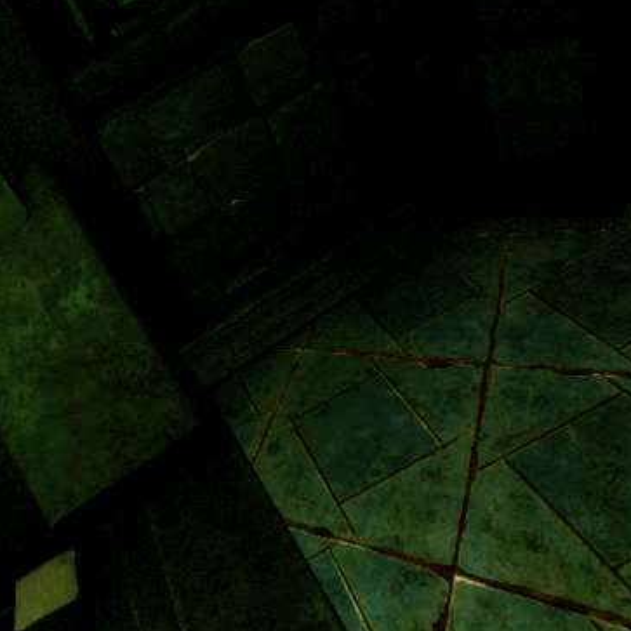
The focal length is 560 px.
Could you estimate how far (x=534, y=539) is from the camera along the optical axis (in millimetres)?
2787

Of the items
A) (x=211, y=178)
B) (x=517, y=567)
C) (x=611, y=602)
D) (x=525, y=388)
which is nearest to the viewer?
(x=611, y=602)

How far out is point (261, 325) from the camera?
4148 millimetres

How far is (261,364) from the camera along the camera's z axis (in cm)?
403

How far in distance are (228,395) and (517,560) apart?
1946 millimetres

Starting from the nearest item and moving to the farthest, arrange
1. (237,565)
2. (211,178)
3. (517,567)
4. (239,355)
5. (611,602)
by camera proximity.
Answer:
(611,602) < (517,567) < (237,565) < (211,178) < (239,355)

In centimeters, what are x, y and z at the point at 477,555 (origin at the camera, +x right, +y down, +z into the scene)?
(69, 106, 280)

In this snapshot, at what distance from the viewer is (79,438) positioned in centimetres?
282

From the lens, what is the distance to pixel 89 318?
2880 mm

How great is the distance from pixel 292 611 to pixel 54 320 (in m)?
1.86

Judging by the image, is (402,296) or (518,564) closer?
(518,564)

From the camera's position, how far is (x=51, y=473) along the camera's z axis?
278cm

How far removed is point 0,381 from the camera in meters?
2.77

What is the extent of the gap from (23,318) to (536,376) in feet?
9.27

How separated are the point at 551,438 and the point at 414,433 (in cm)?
66

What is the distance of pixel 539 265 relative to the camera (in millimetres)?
3935

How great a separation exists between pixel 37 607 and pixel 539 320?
12.0ft

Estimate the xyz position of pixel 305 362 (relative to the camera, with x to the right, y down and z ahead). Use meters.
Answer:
(-0.10, 0.31, 3.93)

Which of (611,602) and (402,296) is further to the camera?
(402,296)

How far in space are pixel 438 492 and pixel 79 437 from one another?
1.86 m

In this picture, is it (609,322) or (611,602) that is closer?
(611,602)

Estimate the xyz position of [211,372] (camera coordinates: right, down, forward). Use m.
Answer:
(-0.78, 0.40, 4.02)

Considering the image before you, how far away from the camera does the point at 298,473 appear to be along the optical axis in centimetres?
334
